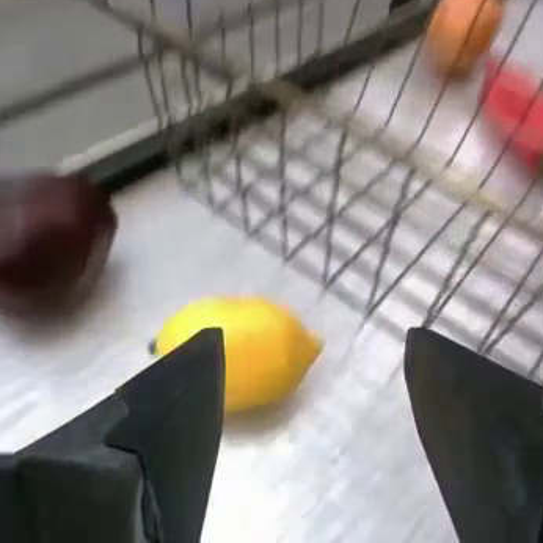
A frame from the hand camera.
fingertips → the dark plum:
0.167 meters.
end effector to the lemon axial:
0.095 meters.
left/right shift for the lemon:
Left 0.023 meters.
